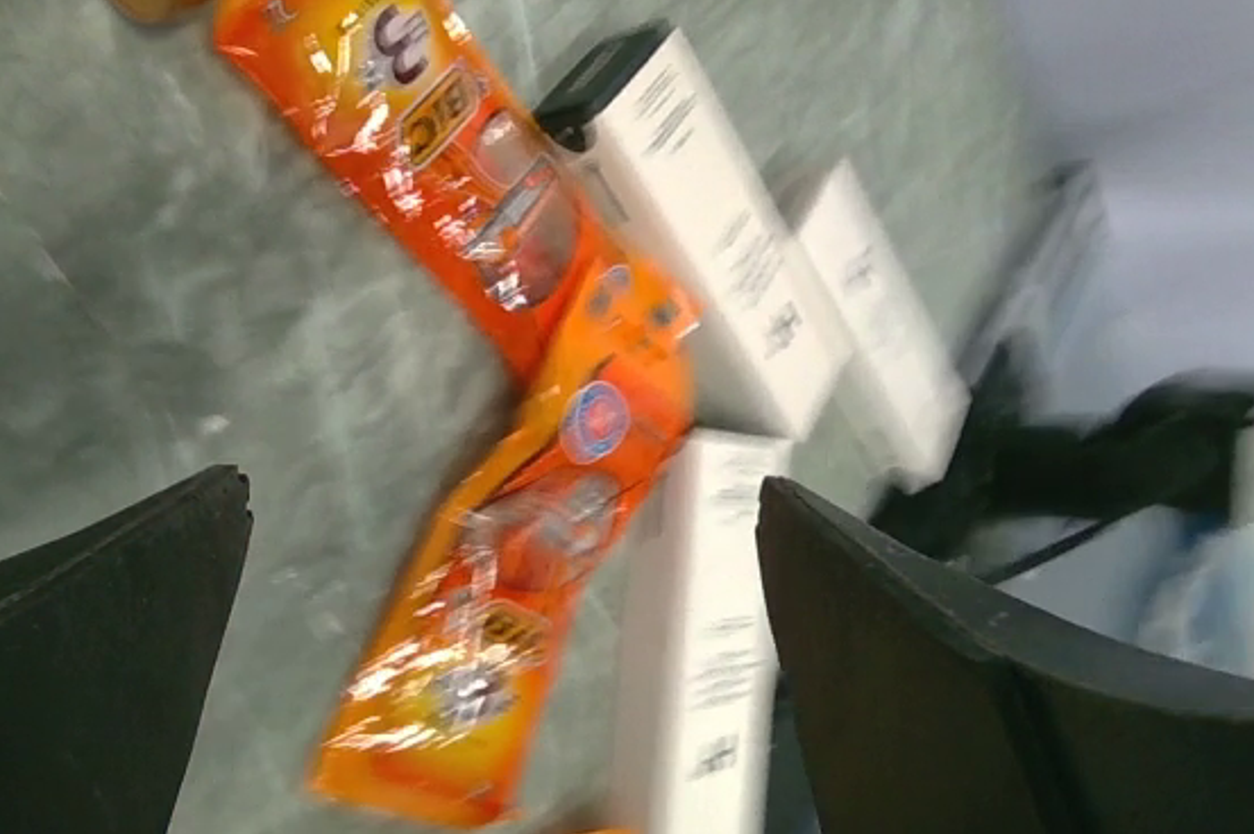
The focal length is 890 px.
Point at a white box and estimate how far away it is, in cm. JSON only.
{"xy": [633, 118], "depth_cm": 30.0}
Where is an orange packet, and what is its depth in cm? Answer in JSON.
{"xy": [341, 23], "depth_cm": 24.3}
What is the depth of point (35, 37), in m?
0.211
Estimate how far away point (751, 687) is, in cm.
34.4
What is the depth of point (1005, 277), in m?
0.595
